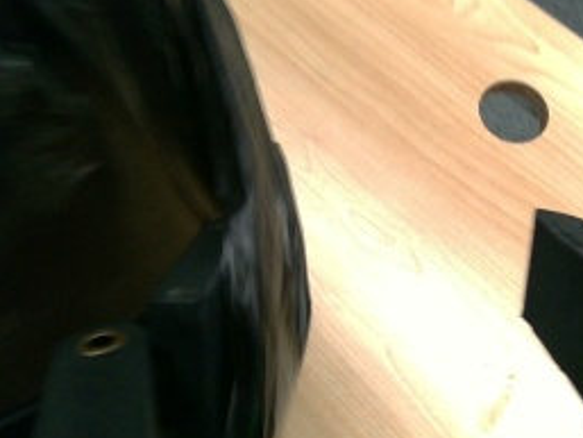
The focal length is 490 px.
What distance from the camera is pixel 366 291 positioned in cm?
30.4

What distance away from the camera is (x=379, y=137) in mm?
334

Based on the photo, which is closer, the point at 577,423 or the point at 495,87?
the point at 577,423

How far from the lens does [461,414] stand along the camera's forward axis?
0.28 metres

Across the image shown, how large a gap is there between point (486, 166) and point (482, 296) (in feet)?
0.29

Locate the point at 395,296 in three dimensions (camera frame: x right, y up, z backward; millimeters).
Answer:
(66, -48, -302)

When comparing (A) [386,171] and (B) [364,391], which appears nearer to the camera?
(B) [364,391]

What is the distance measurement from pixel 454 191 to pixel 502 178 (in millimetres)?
35

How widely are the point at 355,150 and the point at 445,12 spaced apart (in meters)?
0.14

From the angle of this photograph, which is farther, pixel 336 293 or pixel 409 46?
pixel 409 46

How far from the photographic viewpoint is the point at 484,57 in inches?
13.63

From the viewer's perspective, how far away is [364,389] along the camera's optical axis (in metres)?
0.29

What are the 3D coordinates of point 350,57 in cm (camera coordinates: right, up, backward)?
(4.4, 11.7, -35.5)

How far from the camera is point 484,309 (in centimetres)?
29.5

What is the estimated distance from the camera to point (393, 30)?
359 mm

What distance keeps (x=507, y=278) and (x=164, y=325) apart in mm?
276

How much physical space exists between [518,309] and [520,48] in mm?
193

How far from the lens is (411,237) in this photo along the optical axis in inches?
12.29

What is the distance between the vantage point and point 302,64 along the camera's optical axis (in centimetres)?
35.6

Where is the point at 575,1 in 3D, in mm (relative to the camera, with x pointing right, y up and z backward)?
(663, 511, -1075)

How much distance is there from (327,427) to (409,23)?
0.28m
